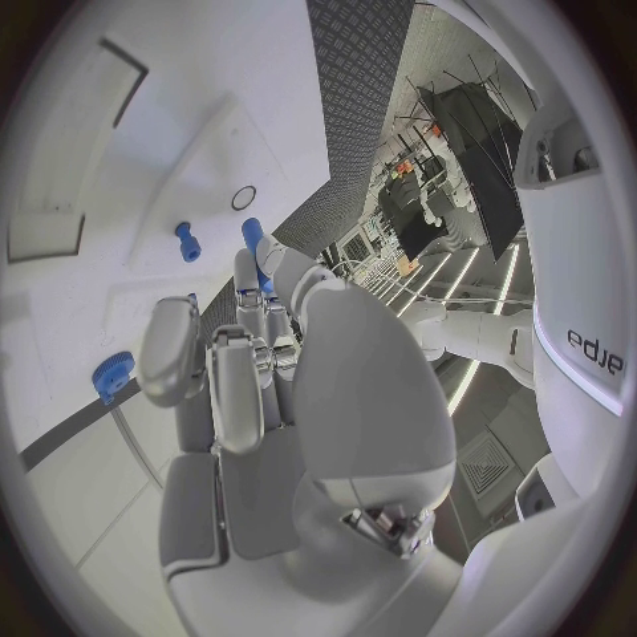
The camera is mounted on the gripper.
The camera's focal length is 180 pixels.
**Question:** How far does the camera sit from the blue peg near (187,239)?
**Answer:** 0.10m

**Question:** Estimate the real-world distance between the blue peg near (187,239) and the spot at (427,175).
**Answer:** 2.30m

**Question:** In this picture, how far from the camera is the spot at (227,197)?
**Answer:** 0.11m

**Question:** I'd like the distance from the camera to the spot at (398,202).
**Answer:** 1.46m

